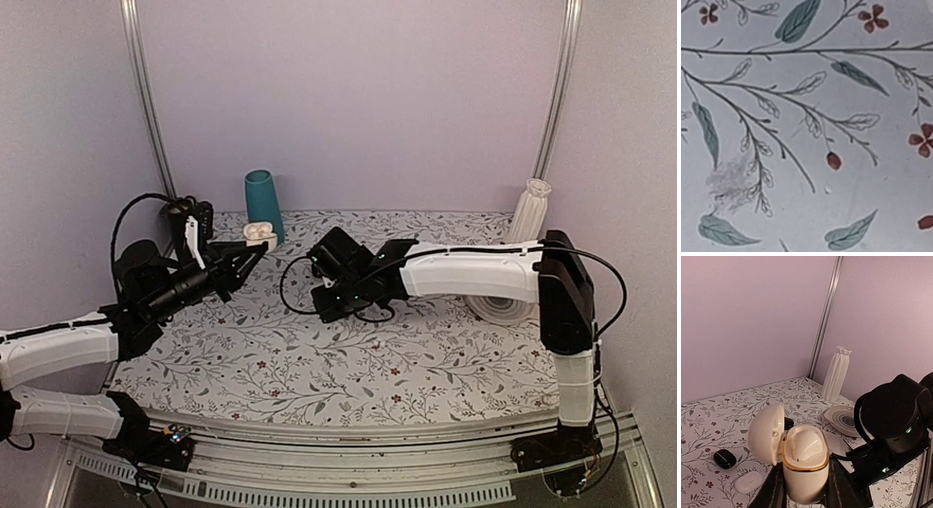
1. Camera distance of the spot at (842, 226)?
7.6 in
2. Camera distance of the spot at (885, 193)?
7.5 in
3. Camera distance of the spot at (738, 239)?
8.1 in
